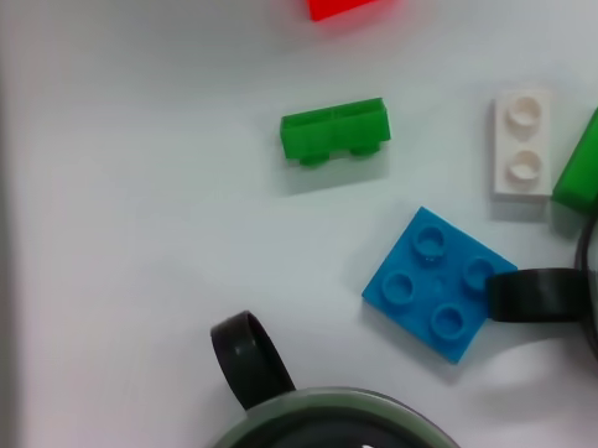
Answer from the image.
If a grasp were aimed at the exact centre of this view, on which side of the gripper would the blue plate block at column 440, row 281 be, right or left? Right
Scanning the photo from left to right, which object comes up first: the green block at column 336, row 130 or the white block at column 524, row 144? The green block
Someone named the side of the green block at column 336, row 130 that the white block at column 524, row 144 is on and got it wrong. Which side did they name, right or left? Left
In top-left-origin pixel coordinates, is the y of the blue plate block at column 440, row 281 minus the y of the green block at column 336, row 130 positive or negative? Positive
Sorting by position in the frame with the lowest in the image listed first, which of the white block at column 524, row 144 or the blue plate block at column 440, row 281 comes first? The blue plate block
